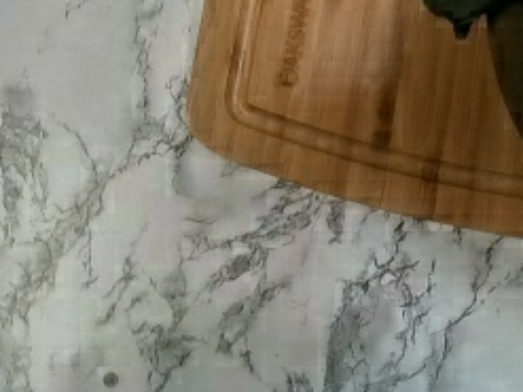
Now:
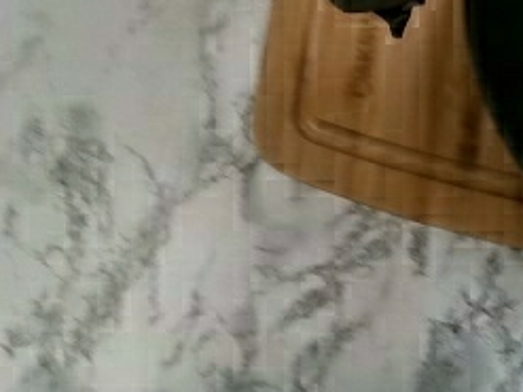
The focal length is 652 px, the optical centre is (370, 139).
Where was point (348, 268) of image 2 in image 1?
[271, 236]
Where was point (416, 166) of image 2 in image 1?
[335, 148]
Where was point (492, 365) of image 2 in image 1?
[394, 317]
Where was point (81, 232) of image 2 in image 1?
[16, 202]
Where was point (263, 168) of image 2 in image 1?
[194, 146]
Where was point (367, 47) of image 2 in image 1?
[295, 42]
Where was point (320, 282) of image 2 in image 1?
[246, 249]
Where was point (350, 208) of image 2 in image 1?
[275, 184]
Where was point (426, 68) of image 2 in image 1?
[345, 62]
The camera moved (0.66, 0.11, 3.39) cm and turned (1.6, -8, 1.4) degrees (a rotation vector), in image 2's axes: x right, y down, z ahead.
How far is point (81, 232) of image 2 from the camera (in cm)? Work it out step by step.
In image 1: (16, 202)
Lens distortion: small
Without the rotation = (16, 202) rotated by (-1.6, 8, -1.4) degrees = (127, 223)
Shift in x = 127 − 81 = 46 px
Pixels from centre = 127 − 370 = -243 px
Depth = (focal length × move right − pixels from centre × move ahead) / shift = (652 × 0.66 − (-243) × 3.39) / 46 = (430.32 − (-823.77)) / 46 = 1254.09 / 46 = 27.3 cm
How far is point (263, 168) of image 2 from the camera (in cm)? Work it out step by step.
In image 1: (194, 146)
Lens distortion: small
Without the rotation = (194, 146) rotated by (-1.6, 8, -1.4) degrees = (289, 167)
Shift in x = 289 − 263 = 26 px
Pixels from centre = 289 − 370 = -81 px
Depth = (focal length × move right − pixels from centre × move ahead) / shift = (652 × 0.66 − (-81) × 3.39) / 26 = (430.32 − (-274.59)) / 26 = 704.91 / 26 = 27.1 cm
